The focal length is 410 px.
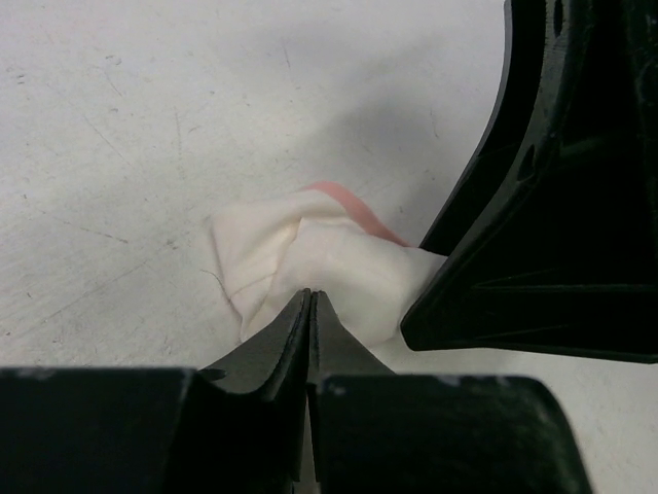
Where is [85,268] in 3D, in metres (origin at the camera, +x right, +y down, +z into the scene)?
(-0.085, 0.006, 0.141)

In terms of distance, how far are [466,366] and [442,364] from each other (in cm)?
1.3

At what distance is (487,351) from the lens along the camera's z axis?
0.196 m

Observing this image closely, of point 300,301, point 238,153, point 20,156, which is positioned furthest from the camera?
point 238,153

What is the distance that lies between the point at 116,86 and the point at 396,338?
0.166m

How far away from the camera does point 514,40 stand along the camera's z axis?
13.8 centimetres

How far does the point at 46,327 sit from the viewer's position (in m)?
0.129

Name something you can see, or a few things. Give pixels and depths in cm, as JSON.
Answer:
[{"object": "underwear", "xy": [308, 252], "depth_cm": 15.4}]

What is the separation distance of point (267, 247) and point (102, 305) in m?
0.061

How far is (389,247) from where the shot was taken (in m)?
0.159

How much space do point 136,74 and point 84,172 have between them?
0.192 feet

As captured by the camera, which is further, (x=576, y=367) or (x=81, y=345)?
(x=576, y=367)

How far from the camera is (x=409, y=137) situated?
0.242 m

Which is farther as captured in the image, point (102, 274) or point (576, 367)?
point (576, 367)

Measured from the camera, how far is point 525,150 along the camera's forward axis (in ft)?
0.339

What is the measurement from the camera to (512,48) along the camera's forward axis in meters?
0.139

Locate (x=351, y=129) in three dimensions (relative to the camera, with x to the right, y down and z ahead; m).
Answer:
(0.013, -0.068, 0.225)

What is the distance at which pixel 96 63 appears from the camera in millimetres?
178
